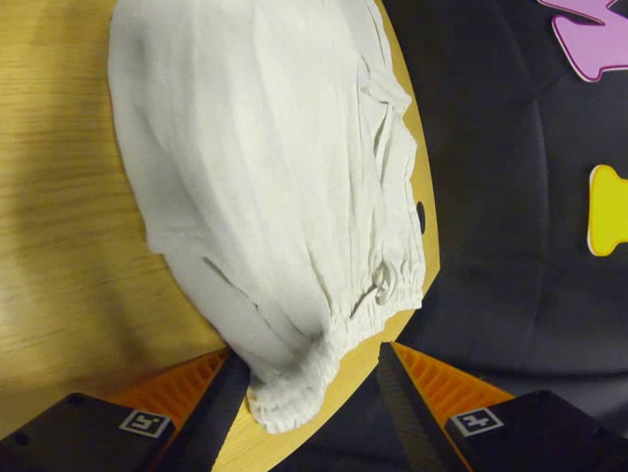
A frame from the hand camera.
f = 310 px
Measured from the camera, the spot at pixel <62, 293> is 3 in away.
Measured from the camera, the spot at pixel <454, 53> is 16 in away.
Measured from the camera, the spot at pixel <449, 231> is 22 in away.
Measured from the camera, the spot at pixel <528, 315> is 18 in away.
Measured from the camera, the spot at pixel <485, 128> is 17 in away.
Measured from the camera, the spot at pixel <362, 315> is 8 in away.
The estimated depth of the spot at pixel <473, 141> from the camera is 18 in.
